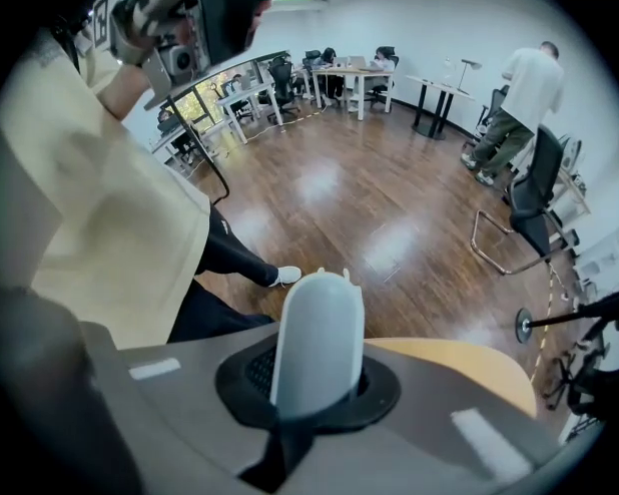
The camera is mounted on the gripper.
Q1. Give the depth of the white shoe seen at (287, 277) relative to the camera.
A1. That's 0.95 meters.

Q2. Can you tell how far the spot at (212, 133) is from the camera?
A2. Its depth is about 2.89 meters.

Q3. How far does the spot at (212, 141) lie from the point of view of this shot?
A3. It's about 2.55 meters away.

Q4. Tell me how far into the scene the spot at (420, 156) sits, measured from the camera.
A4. I'd say 1.28 meters.

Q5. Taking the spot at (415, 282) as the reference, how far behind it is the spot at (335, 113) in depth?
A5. That's about 1.21 meters.

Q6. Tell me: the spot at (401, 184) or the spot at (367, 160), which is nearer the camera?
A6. The spot at (401, 184) sits closer.

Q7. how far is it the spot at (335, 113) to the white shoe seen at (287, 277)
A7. Looks like 2.74 meters.

